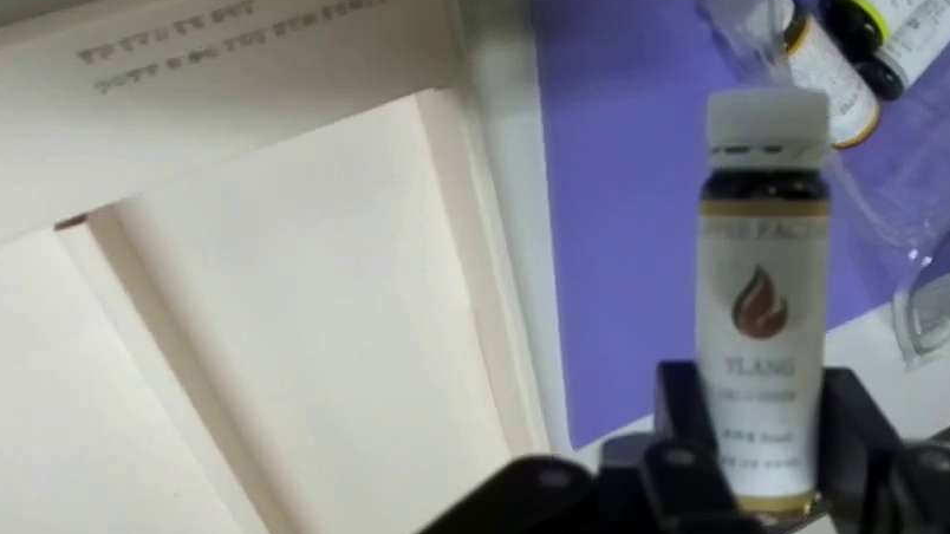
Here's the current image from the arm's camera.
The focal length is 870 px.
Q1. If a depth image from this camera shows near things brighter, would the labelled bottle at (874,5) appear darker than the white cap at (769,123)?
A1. yes

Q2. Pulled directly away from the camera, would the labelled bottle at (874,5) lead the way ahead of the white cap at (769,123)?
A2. yes

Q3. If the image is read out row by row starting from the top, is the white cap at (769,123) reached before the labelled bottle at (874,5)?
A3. no

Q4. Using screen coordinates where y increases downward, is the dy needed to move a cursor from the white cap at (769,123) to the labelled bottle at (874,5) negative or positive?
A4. negative

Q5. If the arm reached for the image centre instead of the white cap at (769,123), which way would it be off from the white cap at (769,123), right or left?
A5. left

